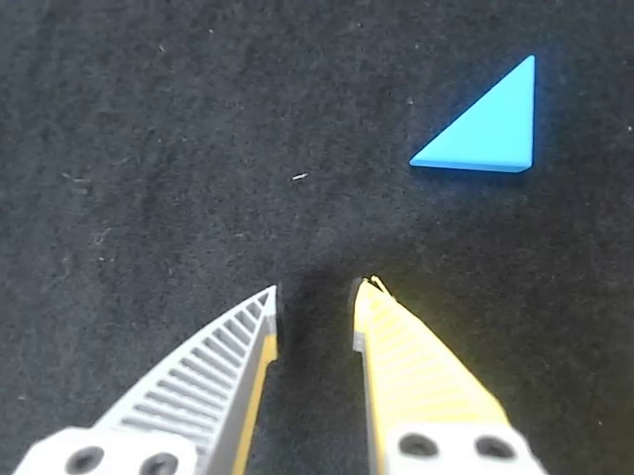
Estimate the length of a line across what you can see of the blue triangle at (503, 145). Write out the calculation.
True size ≈ 2.4 cm
Edges: (469, 107), (525, 170)
Apparent size = √((525 − 469)² + (170 − 107)²) = 84 px
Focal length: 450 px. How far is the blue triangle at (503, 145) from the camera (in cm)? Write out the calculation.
Depth = focal length × true size / apparent size = 450 × 2.4 / 84 = 12.9 cm
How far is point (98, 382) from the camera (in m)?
0.133
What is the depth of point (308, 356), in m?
0.135
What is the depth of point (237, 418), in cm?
8.8
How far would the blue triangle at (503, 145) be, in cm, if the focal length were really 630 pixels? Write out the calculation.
Depth = focal length × true size / apparent size = 630 × 2.4 / 84 = 18.0 cm
